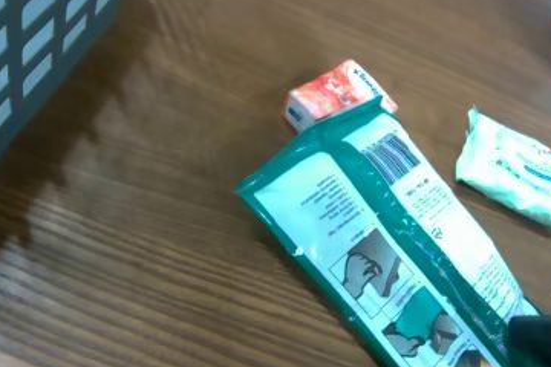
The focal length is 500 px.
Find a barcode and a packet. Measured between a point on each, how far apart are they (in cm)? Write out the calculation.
Barcode: pixel (391, 155), depth ~ 33.9 cm
Packet: pixel (360, 208), depth ~ 31.4 cm
Difference in the image plane ~ 4.4 cm
Depth difference = 33.9 - 31.4 = 2.5 cm
Total distance = sqrt(difference in the image plane**2 + depth difference**2) = sqrt(4.4**2 + 2.5**2) = 5.1 cm
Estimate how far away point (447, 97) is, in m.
0.451
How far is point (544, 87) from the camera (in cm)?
52.1
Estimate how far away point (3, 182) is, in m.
0.270
